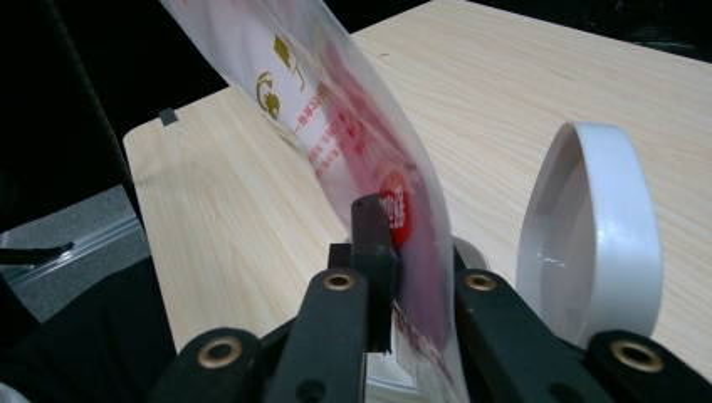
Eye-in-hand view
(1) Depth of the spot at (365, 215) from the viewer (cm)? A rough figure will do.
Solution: Approximately 10cm
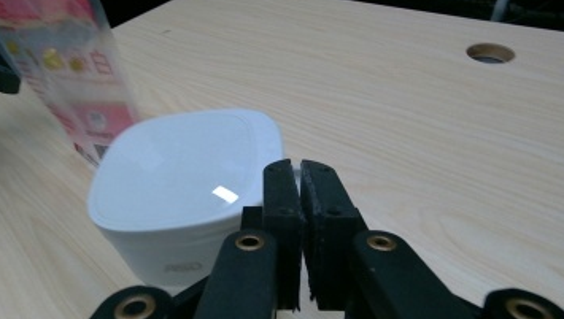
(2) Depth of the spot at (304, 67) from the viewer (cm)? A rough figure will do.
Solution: Approximately 43cm
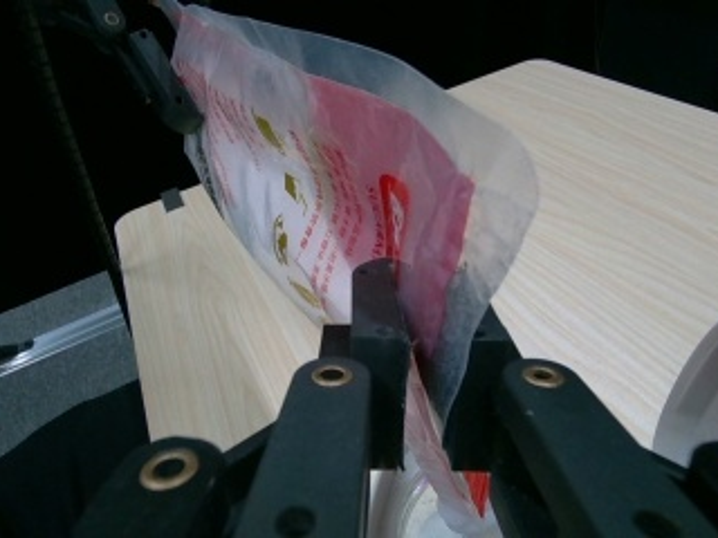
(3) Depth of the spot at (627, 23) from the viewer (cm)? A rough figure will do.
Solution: Approximately 132cm
